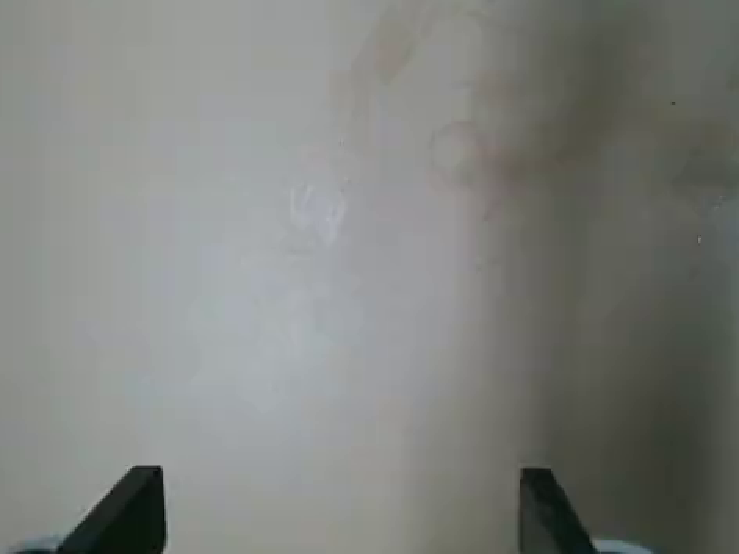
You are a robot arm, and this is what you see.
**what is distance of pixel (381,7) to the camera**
Approximately 0.537 m

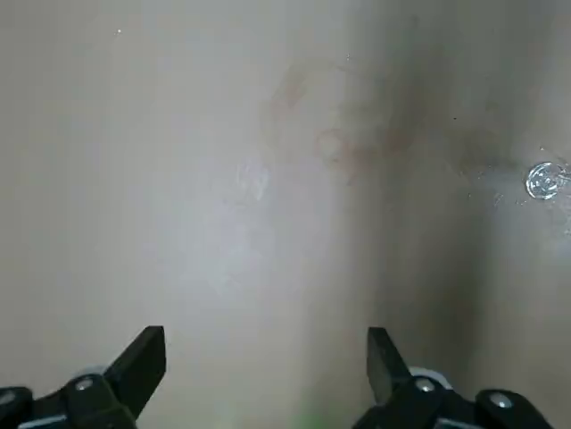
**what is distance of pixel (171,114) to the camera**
Approximately 0.562 m

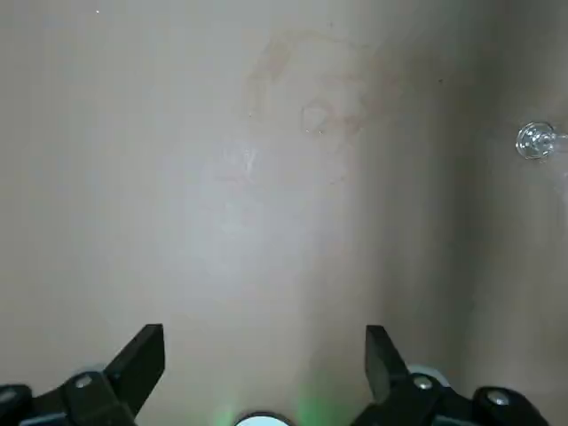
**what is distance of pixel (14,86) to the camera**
Approximately 0.570 m

